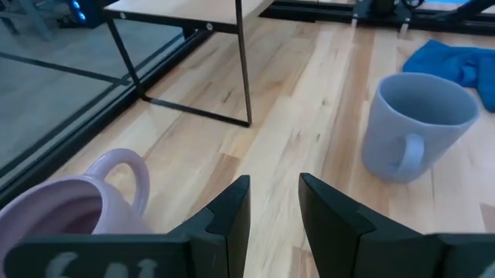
Carrying the slate grey-blue mug near (425, 110) to the lilac mug near (73, 205) means a horizontal move to the left in the frame.
In image terms, to be aligned with the gripper, the handle near (407, 169) must travel to the left.
Vertical direction of the slate grey-blue mug near (425, 110) from the lilac mug near (73, 205) in the frame: up
The answer for where the handle near (407, 169) is vertically in the image relative to the slate grey-blue mug near (425, 110) is down.
